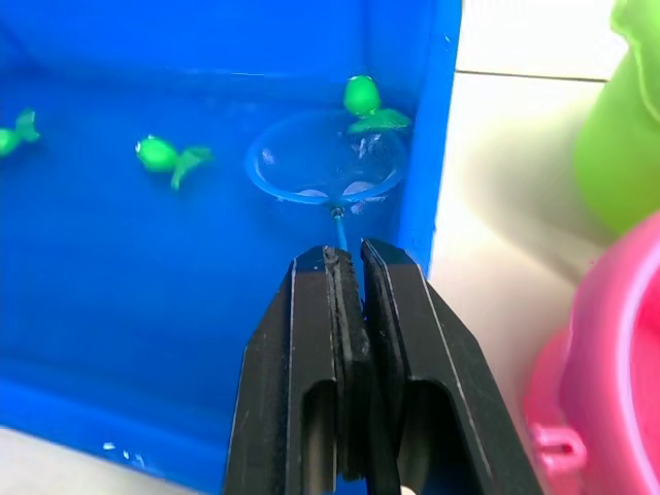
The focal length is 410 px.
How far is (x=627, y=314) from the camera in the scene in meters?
0.09

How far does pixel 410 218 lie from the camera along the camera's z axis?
111 mm

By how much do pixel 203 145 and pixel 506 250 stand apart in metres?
0.17

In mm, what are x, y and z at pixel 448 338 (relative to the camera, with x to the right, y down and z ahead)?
(18, 14, 63)

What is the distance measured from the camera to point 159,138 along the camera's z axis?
199 millimetres

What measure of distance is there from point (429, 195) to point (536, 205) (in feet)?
0.42

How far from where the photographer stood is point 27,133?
0.732 ft

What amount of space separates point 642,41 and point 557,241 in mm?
92

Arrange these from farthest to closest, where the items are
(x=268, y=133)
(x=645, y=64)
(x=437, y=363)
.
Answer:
1. (x=268, y=133)
2. (x=645, y=64)
3. (x=437, y=363)

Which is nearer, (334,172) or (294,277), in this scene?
(294,277)

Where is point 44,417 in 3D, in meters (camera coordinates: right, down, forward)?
(-0.062, 0.037, 0.087)

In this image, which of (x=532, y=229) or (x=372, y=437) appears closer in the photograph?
(x=372, y=437)

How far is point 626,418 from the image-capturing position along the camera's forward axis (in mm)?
83

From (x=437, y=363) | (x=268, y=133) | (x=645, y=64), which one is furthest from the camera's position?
(x=268, y=133)

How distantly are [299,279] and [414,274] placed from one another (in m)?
0.02

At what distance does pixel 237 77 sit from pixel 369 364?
7.96 inches

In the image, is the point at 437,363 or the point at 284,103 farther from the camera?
the point at 284,103

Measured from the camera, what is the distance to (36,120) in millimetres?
232

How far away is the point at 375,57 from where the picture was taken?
0.20 m

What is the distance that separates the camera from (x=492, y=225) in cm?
21.0

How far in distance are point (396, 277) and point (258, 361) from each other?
28mm

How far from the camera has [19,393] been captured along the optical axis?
0.09 m

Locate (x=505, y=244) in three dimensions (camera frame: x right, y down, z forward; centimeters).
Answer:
(8.9, -0.1, 20.6)
